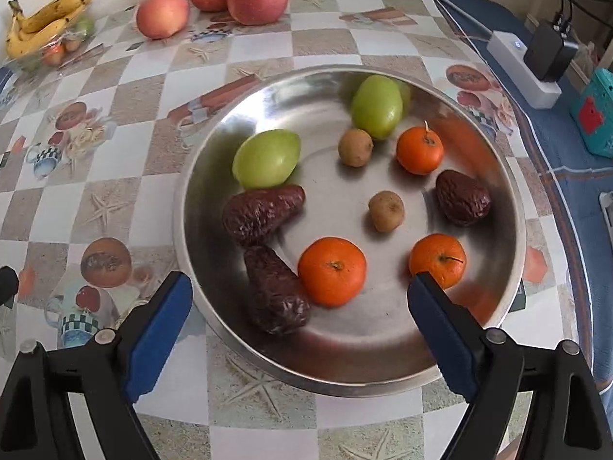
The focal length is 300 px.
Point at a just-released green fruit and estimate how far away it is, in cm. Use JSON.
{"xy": [266, 158], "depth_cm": 18.9}
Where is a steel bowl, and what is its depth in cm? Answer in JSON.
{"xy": [501, 249], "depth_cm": 16.2}
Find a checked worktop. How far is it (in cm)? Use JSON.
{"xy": [115, 171], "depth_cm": 23.0}
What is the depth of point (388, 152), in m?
0.225
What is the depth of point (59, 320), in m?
0.165
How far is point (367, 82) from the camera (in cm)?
21.5
